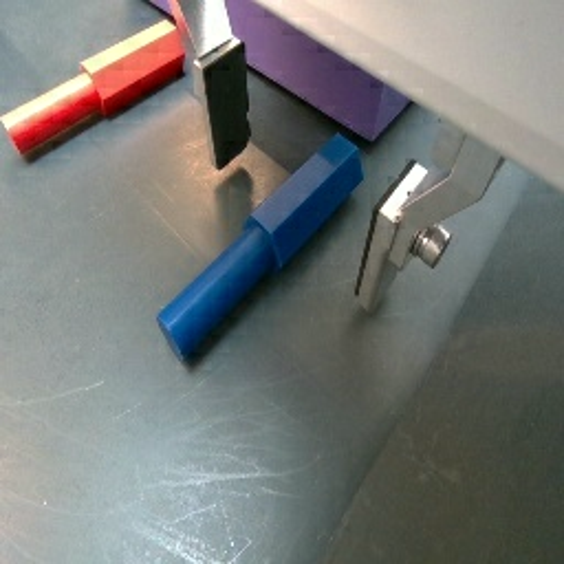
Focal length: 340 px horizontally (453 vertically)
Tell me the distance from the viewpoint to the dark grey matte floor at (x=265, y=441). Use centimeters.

11.4 centimeters

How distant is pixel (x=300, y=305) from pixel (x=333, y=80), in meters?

0.093 meters

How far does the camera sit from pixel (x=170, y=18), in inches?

9.9 inches

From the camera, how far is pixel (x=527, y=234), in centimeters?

13.3 centimeters

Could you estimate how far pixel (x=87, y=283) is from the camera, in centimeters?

14.3 centimeters

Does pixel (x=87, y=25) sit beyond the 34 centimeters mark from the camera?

no

